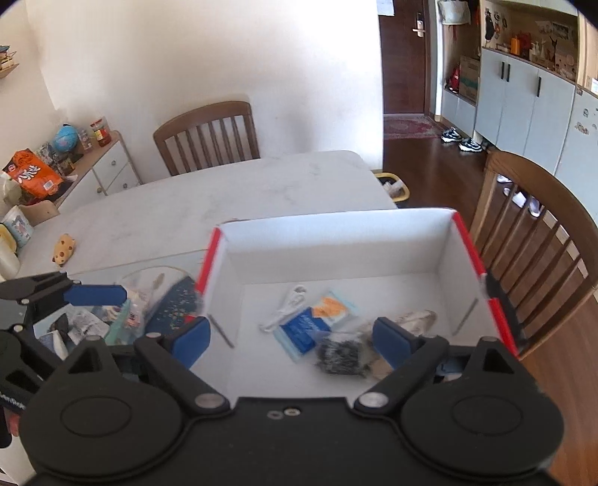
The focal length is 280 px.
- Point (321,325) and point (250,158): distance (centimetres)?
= 110.2
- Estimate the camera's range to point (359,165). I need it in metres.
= 0.562
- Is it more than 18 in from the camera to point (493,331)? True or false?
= false
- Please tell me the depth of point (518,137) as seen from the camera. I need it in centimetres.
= 137.7
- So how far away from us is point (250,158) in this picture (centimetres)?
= 124.2
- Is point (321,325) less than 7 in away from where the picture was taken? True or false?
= false
